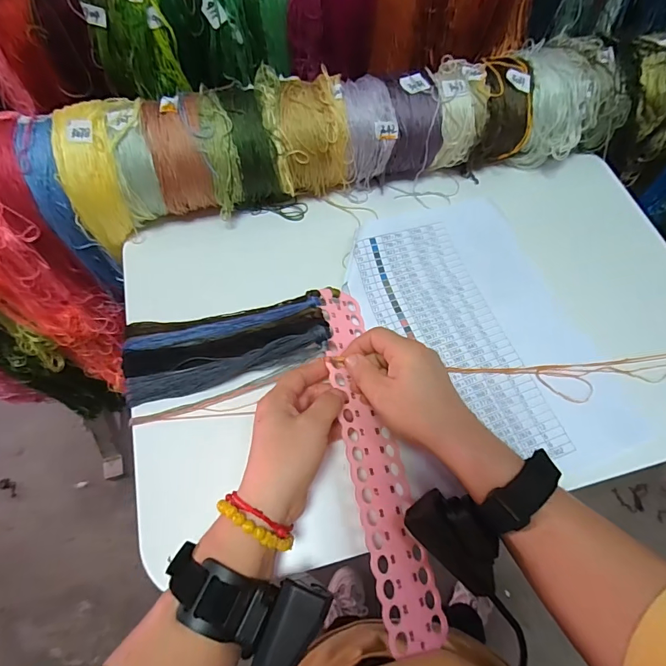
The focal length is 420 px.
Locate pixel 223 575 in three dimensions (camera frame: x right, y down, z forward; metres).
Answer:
(-0.067, 0.149, 0.261)

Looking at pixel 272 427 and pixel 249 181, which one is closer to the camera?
pixel 272 427

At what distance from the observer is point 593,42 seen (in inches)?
18.88

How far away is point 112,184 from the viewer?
0.394 meters

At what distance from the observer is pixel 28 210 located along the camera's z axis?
393 millimetres

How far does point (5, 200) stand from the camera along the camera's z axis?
1.253ft

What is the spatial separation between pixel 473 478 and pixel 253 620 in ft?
0.548

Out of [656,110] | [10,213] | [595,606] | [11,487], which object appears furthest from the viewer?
[11,487]

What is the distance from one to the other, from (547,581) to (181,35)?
0.602 m

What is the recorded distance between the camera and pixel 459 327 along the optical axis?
425mm

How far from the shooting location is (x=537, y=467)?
29.3cm

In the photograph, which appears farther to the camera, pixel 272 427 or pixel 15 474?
pixel 15 474

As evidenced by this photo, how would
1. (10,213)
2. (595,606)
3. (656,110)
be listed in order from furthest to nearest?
(656,110) > (10,213) > (595,606)

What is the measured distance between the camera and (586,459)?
1.225 feet

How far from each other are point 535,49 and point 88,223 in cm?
52.5

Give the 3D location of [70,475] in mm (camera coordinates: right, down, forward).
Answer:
(-816, 441, 1313)

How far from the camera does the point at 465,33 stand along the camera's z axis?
21.40 inches

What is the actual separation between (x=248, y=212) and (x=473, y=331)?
0.278 metres

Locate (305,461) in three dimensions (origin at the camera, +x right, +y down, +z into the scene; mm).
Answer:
(-19, 90, 294)

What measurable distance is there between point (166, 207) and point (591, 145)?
51.4 centimetres

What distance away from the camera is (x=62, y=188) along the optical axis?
0.385 meters

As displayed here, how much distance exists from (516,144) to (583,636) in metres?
0.468

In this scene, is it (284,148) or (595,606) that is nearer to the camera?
(595,606)
